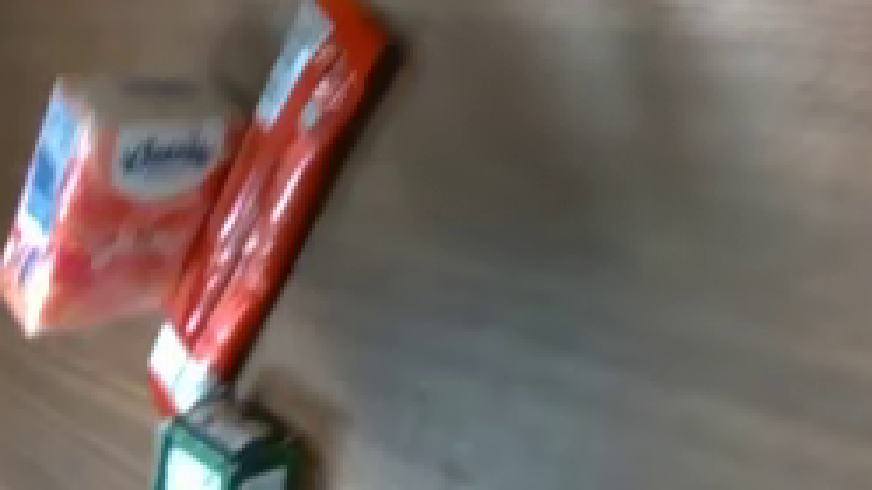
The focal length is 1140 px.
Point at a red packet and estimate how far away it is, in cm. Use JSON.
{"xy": [323, 82], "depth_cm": 29.7}
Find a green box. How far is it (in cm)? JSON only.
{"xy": [225, 449], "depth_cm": 32.1}
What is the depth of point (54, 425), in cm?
41.6
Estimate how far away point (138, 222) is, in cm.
31.4
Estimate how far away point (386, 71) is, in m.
0.296
